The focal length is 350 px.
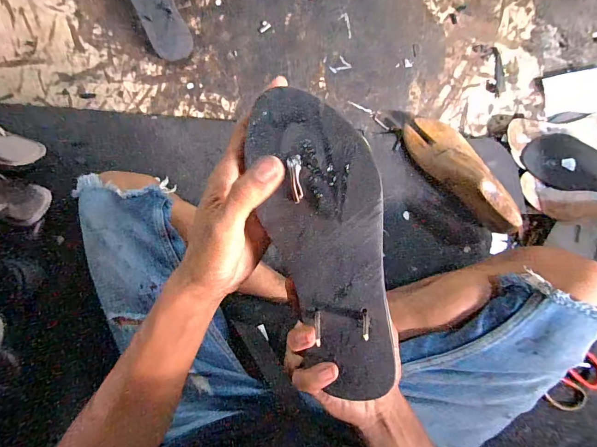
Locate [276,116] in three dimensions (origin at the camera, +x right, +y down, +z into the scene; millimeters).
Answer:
(-16, -78, 249)

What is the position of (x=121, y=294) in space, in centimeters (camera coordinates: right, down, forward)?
(-22.3, 8.9, 43.3)

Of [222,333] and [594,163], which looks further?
[594,163]

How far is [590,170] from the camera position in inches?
23.13

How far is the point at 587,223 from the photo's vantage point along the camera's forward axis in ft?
1.89

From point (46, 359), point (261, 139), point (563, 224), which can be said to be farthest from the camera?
point (563, 224)

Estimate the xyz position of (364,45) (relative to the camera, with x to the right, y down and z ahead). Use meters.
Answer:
(0.118, -0.318, 0.610)

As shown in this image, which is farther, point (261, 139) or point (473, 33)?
point (473, 33)

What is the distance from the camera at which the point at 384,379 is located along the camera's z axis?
0.27 metres

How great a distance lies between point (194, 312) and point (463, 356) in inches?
12.77

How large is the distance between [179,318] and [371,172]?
188 mm

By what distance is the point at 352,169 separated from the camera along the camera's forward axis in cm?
24.1

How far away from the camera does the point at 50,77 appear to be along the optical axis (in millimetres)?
594

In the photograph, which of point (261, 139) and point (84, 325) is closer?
point (261, 139)

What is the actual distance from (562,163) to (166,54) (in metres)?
0.69

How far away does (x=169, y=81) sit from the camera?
604mm

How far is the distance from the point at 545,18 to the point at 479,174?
1.245 ft

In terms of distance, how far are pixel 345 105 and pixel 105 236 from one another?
429mm

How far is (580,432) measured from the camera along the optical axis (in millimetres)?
563

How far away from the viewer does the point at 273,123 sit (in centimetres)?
25.0

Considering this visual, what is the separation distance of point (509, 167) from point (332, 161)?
0.45m

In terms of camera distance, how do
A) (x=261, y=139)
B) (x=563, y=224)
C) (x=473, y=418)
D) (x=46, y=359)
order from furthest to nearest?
(x=563, y=224), (x=46, y=359), (x=473, y=418), (x=261, y=139)

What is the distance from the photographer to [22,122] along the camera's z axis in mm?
560
